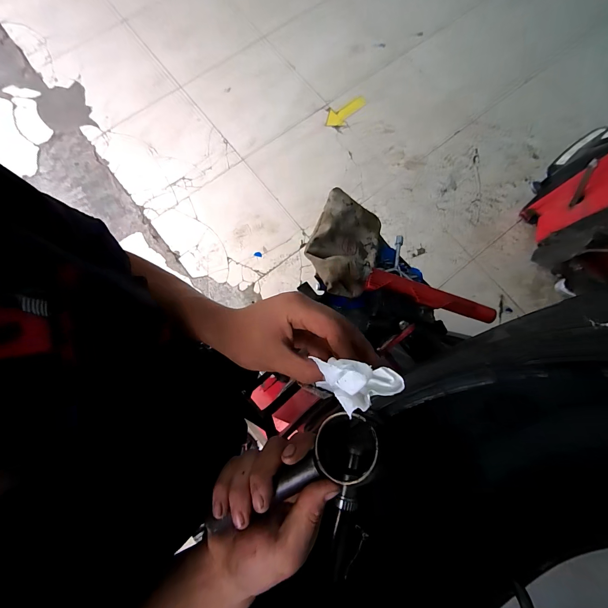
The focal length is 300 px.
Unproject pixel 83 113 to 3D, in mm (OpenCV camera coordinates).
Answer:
(-1220, -1059, 1637)

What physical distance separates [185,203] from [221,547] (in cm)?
165.9

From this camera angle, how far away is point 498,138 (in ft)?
5.510

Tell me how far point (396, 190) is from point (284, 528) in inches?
67.30

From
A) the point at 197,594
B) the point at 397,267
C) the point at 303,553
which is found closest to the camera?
the point at 303,553

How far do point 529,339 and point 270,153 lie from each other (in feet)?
5.522

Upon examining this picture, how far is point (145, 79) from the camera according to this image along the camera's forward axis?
1725 millimetres

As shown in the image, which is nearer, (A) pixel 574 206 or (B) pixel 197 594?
(B) pixel 197 594

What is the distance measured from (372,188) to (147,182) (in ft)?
4.024

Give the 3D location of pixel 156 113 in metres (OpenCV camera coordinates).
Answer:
(-0.850, -1.098, 1.697)

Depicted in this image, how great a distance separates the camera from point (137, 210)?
156.8 centimetres

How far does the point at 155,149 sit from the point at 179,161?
0.538 feet

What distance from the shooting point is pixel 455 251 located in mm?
1538

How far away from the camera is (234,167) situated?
162.9 centimetres

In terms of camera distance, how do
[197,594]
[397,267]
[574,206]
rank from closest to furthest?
[197,594] < [397,267] < [574,206]

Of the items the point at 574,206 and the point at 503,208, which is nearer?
the point at 574,206

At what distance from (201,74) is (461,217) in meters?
1.716

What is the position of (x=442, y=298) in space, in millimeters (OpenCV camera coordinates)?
(264, -11, 562)

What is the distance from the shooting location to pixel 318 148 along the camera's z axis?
1680 mm

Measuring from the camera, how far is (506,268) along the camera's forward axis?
5.018 ft

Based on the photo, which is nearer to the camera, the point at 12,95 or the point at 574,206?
the point at 574,206

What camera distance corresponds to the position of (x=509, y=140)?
1672mm

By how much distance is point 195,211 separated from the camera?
62.55 inches
